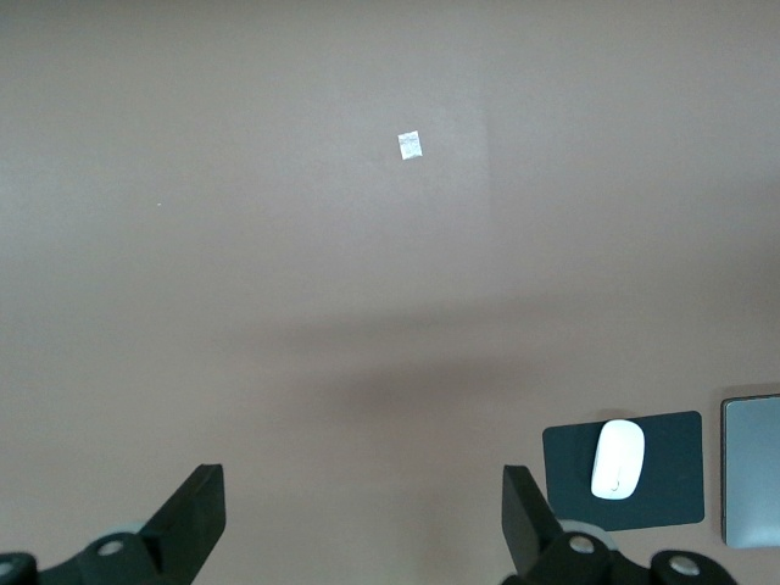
To move the mouse toward the frame edge it is already nearest, should the wrist yaw left or right?
Answer:
Left.
If the mouse should be pushed away from the small white tag @ column 407, row 140, do the fingers go on its right or left side in the camera image?
Answer:
Left.
Which is nearer to bumping into the top border of the picture: the mouse or the small white tag @ column 407, row 140?
Answer:
The small white tag.
